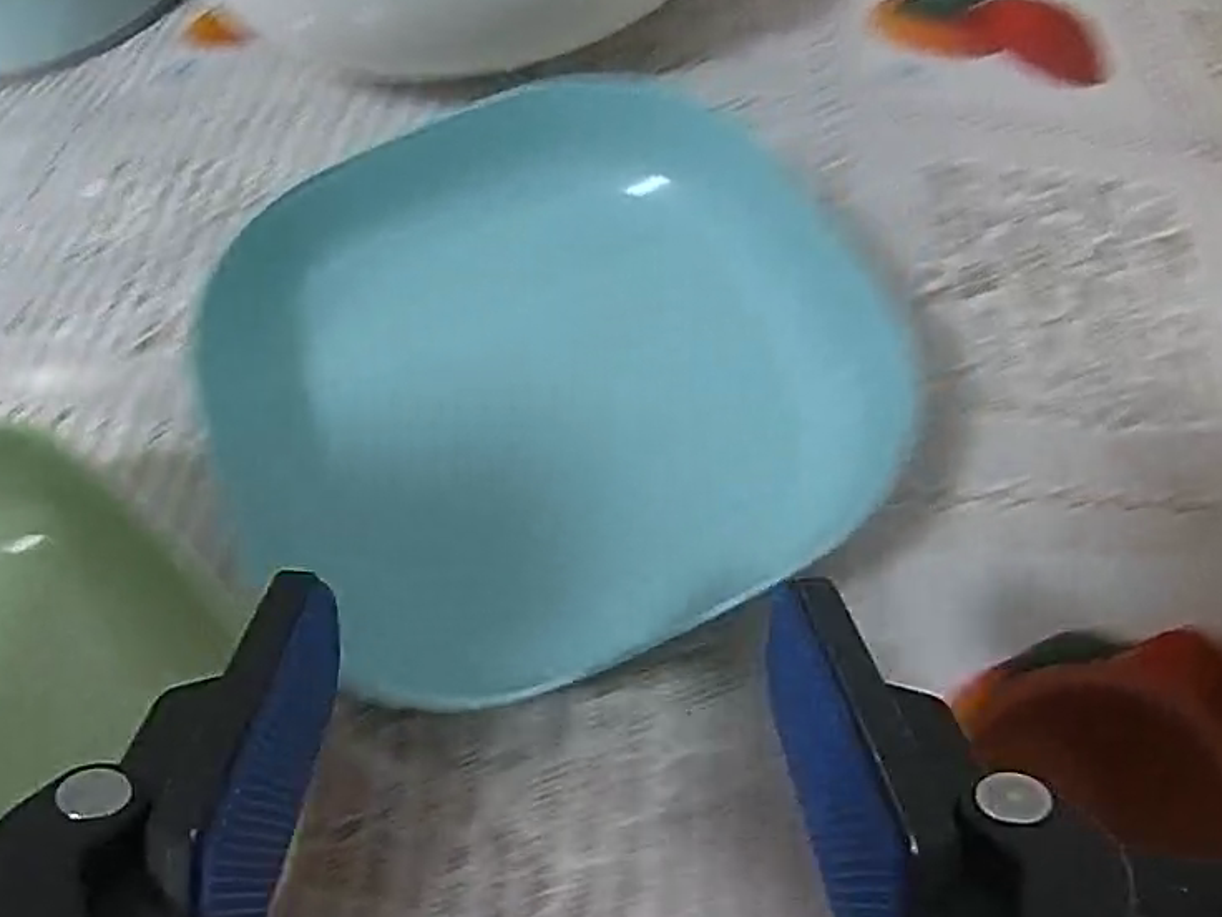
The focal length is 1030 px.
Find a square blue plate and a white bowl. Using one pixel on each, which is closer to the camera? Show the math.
Square blue plate: pixel (547, 372), depth ≈ 23.2 cm
White bowl: pixel (482, 5), depth ≈ 25.6 cm
Compare the depths: 23.2 < 25.6
Closer: square blue plate
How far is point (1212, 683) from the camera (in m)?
0.17
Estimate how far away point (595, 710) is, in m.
0.19
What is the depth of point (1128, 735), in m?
0.15
